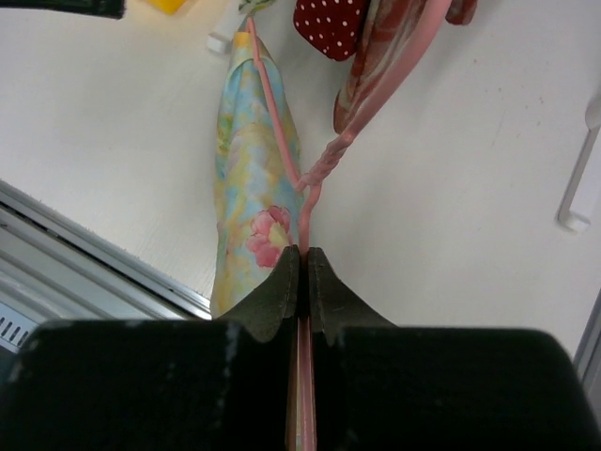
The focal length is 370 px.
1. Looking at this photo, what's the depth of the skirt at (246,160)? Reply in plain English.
Relative to the camera, the skirt at (246,160) sits at a depth of 0.273 m.
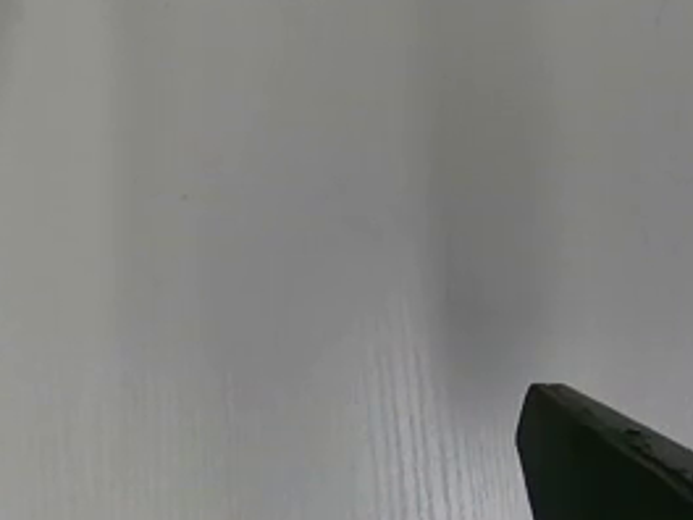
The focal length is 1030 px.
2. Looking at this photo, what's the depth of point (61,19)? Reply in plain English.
Relative to the camera, point (61,19) sits at a depth of 0.406 m.
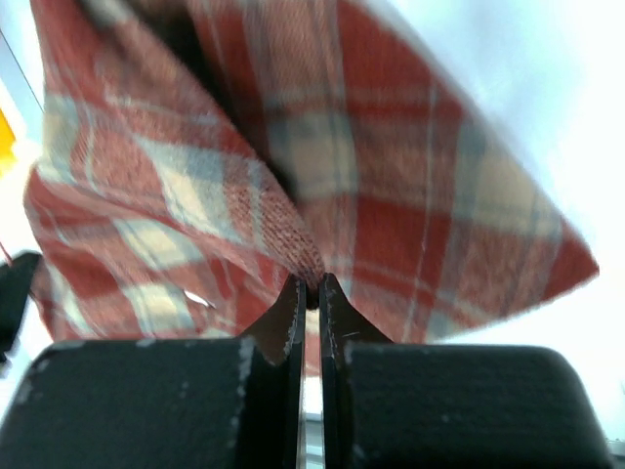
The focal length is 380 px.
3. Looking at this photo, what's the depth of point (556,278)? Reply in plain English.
Relative to the camera, point (556,278) sits at a depth of 0.184 m.
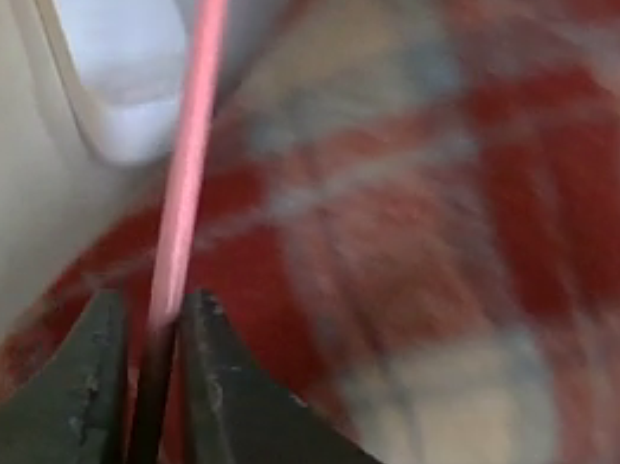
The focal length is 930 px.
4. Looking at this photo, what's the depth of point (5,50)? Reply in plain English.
Relative to the camera, point (5,50) sits at a depth of 0.224 m.
